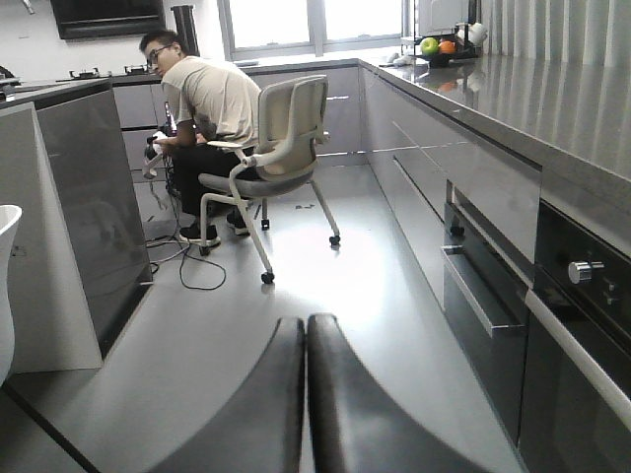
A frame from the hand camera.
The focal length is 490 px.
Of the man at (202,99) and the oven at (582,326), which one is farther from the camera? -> the man
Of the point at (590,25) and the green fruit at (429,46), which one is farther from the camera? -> the green fruit at (429,46)
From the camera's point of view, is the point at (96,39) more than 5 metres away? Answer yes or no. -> no
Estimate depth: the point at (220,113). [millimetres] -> 2151 millimetres
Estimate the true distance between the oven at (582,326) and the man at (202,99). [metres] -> 1.818 metres
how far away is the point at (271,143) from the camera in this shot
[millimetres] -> 2028 millimetres
